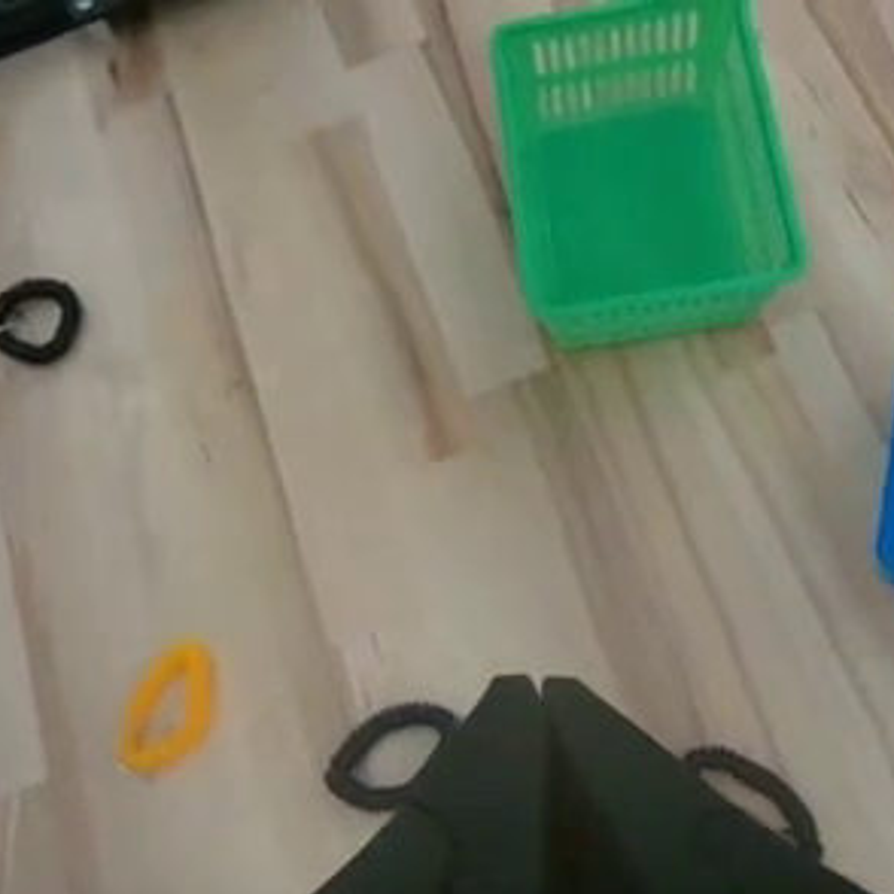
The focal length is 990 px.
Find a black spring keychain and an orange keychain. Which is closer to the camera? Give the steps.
Black spring keychain: pixel (38, 290), depth: about 51.0 cm
Orange keychain: pixel (187, 667), depth: about 44.3 cm
Compare the depths: 44.3 < 51.0
Answer: orange keychain
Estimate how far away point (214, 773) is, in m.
0.426
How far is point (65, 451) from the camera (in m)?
0.486
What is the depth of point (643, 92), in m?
0.477
